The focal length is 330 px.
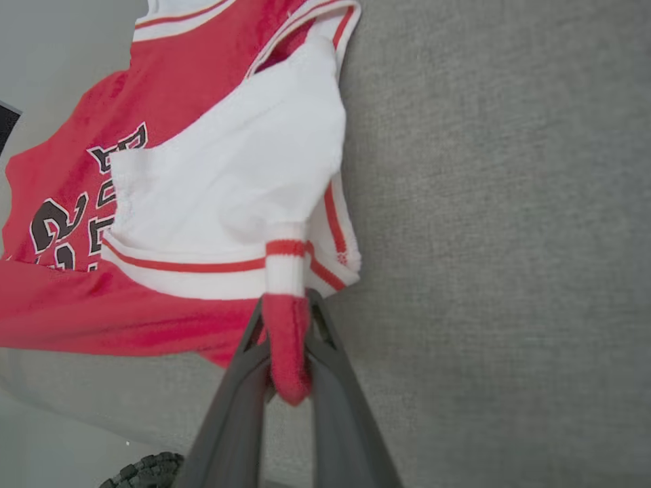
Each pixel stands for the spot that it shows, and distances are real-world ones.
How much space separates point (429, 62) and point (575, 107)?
4.9cm

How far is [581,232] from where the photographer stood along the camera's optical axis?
0.313 ft

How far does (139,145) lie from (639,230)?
23.7 centimetres

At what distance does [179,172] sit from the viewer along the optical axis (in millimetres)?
165

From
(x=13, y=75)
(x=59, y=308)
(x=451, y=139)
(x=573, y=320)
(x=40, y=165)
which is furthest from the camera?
(x=13, y=75)

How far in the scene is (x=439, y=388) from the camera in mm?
104

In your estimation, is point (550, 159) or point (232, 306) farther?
point (232, 306)

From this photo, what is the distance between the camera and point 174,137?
179mm

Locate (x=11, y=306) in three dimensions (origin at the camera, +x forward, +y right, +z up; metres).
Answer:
(0.218, -0.233, -0.047)

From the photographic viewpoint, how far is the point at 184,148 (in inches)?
6.72

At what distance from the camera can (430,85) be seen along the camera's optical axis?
12.3cm

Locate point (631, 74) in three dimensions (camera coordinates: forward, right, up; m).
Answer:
(0.097, 0.084, 0.047)

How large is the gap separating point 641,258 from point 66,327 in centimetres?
25.6

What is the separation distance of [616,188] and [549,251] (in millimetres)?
23

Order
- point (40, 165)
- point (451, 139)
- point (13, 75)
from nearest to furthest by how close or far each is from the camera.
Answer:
1. point (451, 139)
2. point (40, 165)
3. point (13, 75)

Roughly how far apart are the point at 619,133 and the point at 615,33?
0.03 m

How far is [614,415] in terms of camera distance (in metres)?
0.09

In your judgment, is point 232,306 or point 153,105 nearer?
point 232,306

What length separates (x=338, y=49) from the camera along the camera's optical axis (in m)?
0.14

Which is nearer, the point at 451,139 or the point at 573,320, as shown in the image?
the point at 573,320

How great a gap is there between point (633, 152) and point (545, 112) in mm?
24

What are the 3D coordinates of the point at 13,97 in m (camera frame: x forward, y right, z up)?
(0.817, -0.879, 0.415)

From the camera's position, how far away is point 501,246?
0.340 ft
